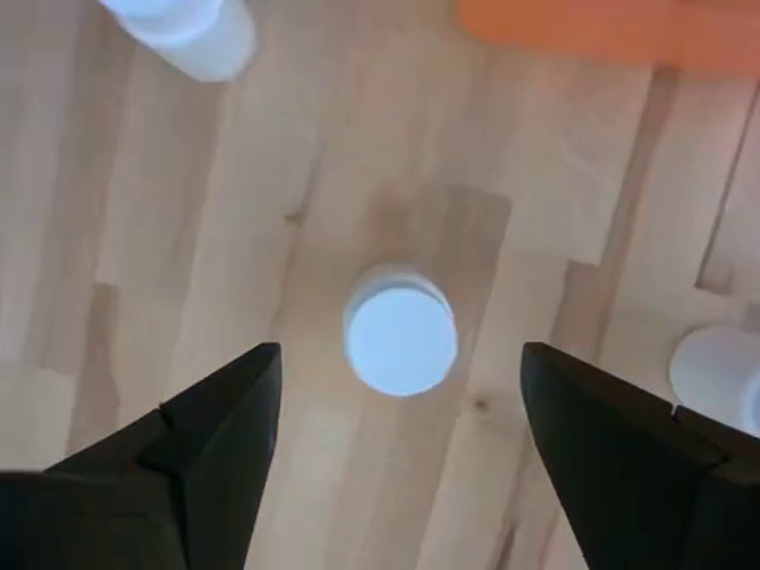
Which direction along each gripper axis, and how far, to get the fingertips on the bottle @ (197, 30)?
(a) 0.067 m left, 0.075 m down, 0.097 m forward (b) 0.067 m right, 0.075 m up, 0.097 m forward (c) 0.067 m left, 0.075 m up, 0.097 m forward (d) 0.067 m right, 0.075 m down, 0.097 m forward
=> (c) 0.067 m left, 0.075 m up, 0.097 m forward
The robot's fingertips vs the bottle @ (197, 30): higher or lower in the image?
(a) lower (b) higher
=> (a) lower
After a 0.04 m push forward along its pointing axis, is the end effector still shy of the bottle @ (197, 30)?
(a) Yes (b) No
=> (a) Yes
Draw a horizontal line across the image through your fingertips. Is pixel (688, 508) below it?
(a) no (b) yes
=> (b) yes
